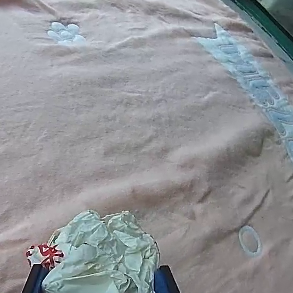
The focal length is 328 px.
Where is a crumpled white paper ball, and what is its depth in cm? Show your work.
Position in the image: (104, 283)
Edge pixels: (44, 279), (152, 281)
Apparent span = √((152 − 44)² + (281 − 279)²) = 108 px
True span ≈ 3.8 cm
Depth = focal length × true span / apparent span = 328 × 3.8 / 108 = 11.5 cm
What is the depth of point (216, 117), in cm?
31.6
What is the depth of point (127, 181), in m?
0.245
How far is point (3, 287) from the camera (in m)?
0.183
